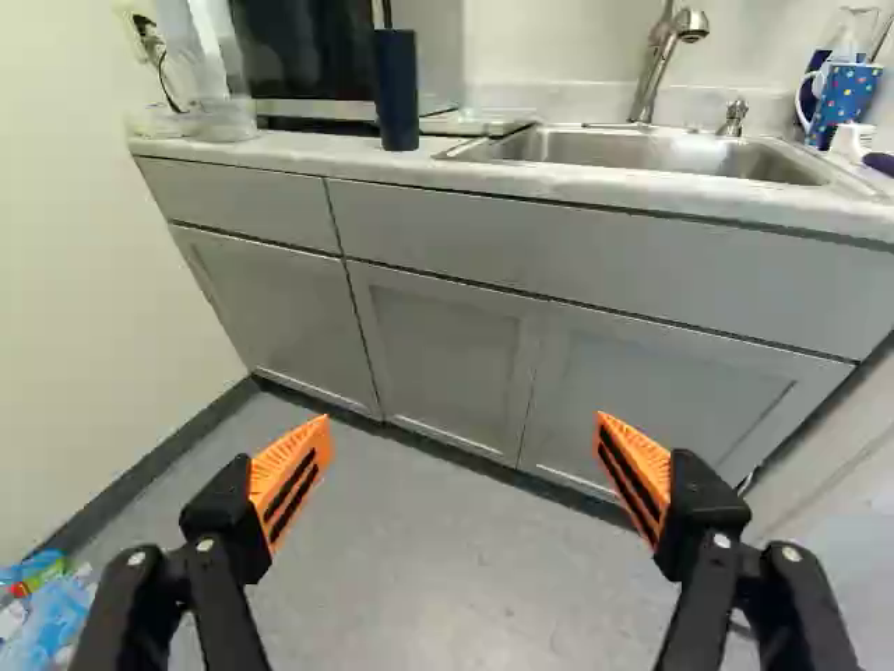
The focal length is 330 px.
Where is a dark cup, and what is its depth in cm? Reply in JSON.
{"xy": [396, 91], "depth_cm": 56.1}
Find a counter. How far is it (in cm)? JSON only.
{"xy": [301, 158], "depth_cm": 62.3}
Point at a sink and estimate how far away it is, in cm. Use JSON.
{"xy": [678, 155], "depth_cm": 76.4}
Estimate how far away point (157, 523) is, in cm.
94.7
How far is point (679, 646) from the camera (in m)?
0.078
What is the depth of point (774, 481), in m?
0.649
